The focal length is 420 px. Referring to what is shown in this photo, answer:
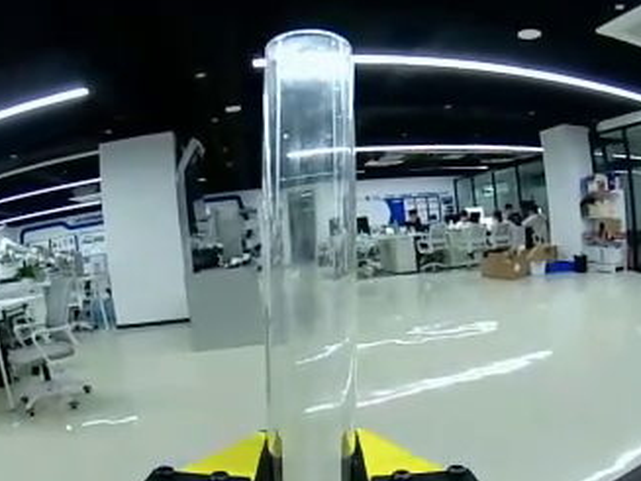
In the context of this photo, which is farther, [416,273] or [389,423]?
[416,273]

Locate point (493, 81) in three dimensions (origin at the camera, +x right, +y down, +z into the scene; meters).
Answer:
(2.091, -2.001, 4.533)

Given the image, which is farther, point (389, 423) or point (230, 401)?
point (230, 401)

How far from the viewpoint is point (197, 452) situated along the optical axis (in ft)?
6.003

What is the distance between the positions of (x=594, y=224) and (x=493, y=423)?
14.865ft

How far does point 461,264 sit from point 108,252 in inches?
192.59

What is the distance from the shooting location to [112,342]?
403.1cm

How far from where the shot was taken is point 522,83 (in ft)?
14.807

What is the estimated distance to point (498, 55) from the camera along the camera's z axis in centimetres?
380.8

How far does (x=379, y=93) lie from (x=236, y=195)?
2.343 meters

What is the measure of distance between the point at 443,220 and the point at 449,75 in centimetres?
219.2

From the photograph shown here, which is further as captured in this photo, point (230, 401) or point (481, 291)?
point (481, 291)

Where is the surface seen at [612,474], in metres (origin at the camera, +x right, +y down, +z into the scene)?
(1.247, 0.947, 1.217)

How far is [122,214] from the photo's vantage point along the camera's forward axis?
470.8cm

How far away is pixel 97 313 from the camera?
4642 mm

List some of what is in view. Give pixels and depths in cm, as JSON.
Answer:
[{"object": "tube", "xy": [310, 317], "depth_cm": 9.1}]

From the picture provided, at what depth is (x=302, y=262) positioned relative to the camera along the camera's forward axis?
0.303 ft

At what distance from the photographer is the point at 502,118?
18.218ft
